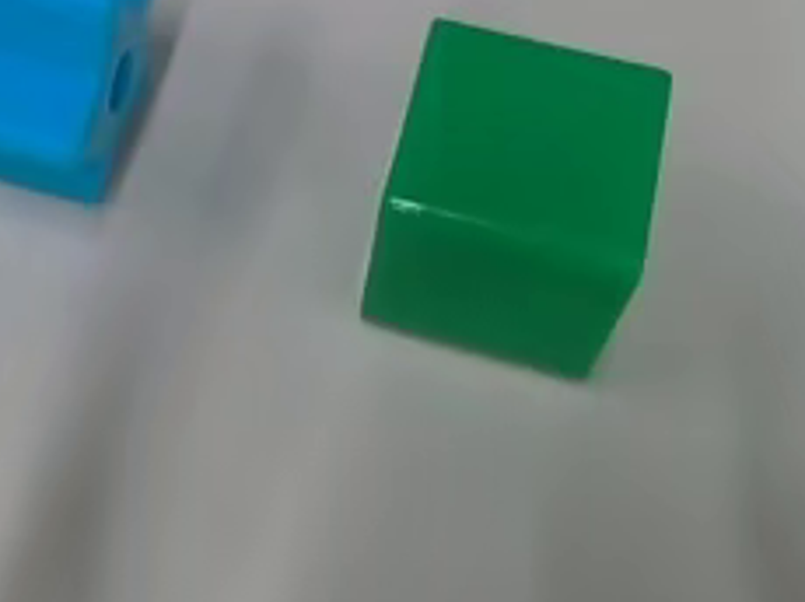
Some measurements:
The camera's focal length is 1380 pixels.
the dark green cube near (523, 190) width estimate - 2.8 cm
the dark green cube near (523, 190) depth from viewpoint - 14.8 cm
